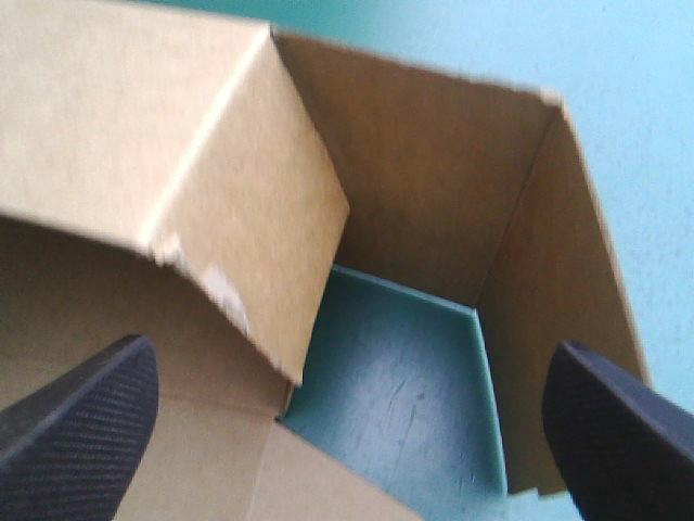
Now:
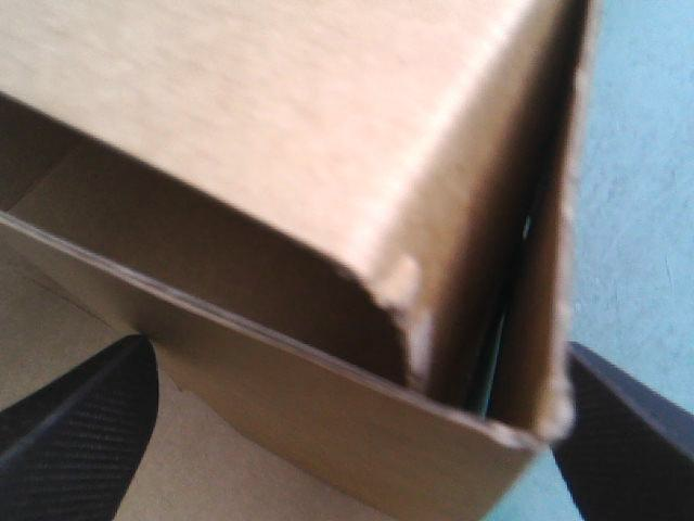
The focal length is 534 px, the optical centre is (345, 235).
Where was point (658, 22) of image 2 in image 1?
[398, 36]
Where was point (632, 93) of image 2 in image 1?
hidden
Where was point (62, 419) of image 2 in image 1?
on the gripper
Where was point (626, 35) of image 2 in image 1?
[377, 49]
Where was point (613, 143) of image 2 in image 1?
hidden
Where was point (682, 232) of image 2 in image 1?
hidden
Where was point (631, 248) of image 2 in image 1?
hidden
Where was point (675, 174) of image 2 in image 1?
hidden
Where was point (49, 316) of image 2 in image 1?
out of view
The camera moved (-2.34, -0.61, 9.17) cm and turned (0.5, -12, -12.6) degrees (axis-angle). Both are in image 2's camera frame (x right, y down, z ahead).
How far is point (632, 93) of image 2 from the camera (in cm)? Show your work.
Match in image 1: hidden, so can't triangulate
Estimated depth ≈ 31.2 cm
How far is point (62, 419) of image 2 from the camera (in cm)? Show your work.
Match in image 1: it moves with the camera, so can't triangulate
Estimated depth ≈ 8.5 cm
